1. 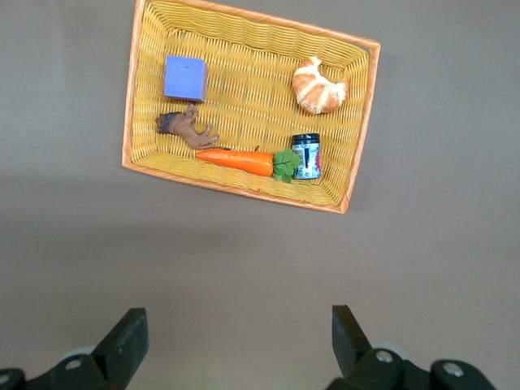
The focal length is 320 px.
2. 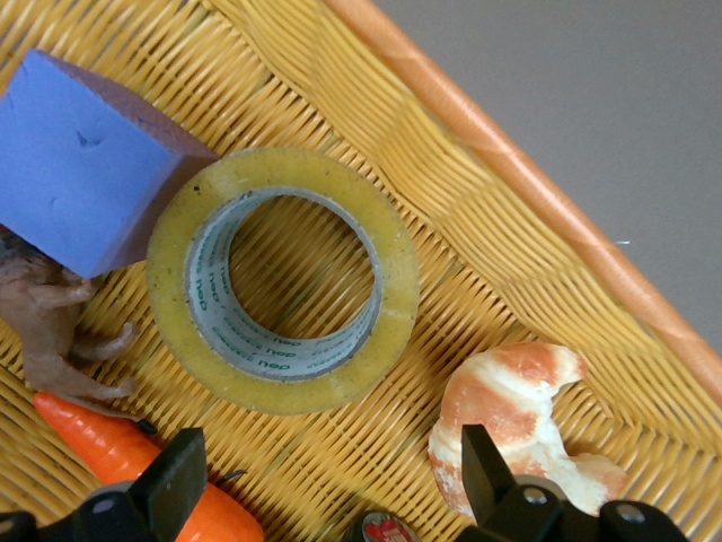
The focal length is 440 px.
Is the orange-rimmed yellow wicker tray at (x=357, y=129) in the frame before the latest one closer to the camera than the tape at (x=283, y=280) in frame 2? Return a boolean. False
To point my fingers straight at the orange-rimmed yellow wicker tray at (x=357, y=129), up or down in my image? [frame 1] Up
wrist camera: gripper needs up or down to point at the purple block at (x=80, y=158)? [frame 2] Up
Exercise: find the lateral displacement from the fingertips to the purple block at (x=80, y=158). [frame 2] 9.4 cm to the left
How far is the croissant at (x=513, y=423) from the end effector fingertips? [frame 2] 8.0 cm
